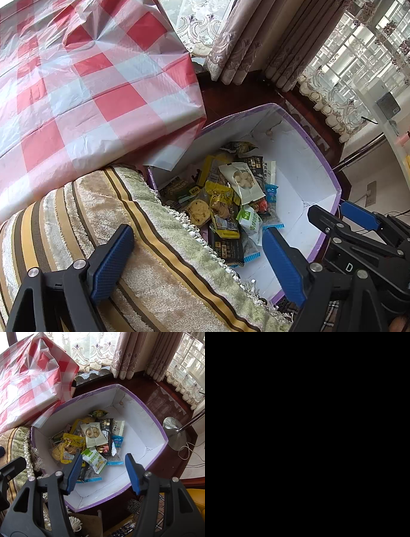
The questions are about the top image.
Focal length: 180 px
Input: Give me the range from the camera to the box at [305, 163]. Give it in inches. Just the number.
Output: 14.7
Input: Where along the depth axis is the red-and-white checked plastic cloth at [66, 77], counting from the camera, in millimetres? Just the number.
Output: 198
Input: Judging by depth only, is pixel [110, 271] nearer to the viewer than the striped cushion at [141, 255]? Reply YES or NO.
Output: YES
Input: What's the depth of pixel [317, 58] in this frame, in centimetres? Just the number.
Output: 115.5
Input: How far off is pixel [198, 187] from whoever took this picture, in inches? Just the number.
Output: 11.5
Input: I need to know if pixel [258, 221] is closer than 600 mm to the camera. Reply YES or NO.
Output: YES
